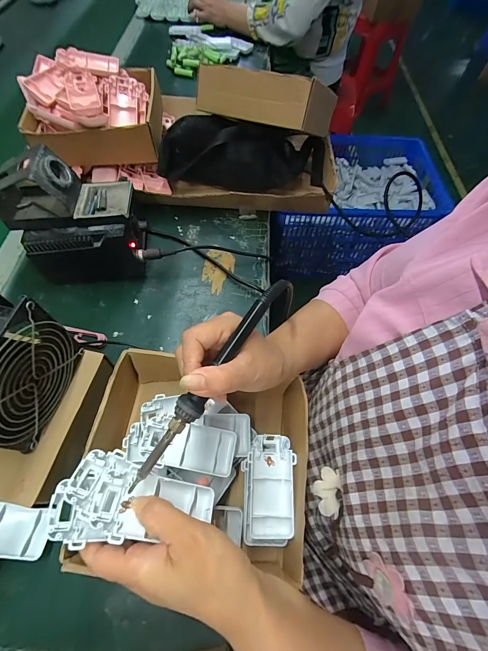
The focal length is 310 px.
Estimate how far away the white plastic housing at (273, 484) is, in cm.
32.1
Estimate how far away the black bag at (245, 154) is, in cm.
58.0
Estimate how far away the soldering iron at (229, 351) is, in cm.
25.7
